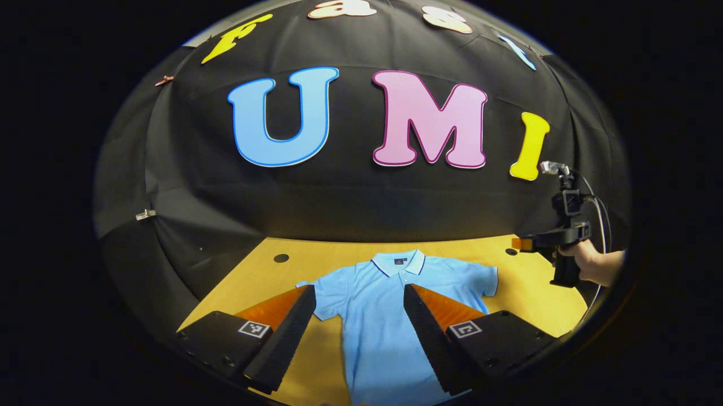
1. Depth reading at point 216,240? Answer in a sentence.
The camera is separated from point 216,240 by 56.1 cm.
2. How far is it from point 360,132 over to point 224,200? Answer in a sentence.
From point 360,132 to point 224,200 it is 54.6 cm.
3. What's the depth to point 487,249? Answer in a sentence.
The distance between the lens and point 487,249 is 54.2 cm.
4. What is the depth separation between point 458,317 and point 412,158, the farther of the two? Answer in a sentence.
How much farther point 412,158 is than point 458,317 from the camera: 37.6 cm.
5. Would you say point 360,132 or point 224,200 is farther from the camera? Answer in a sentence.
Comparing how far point 360,132 and point 224,200 are from the camera, the farther is point 224,200.
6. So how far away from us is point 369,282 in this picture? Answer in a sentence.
Seen from the camera, point 369,282 lies at a depth of 46.6 cm.
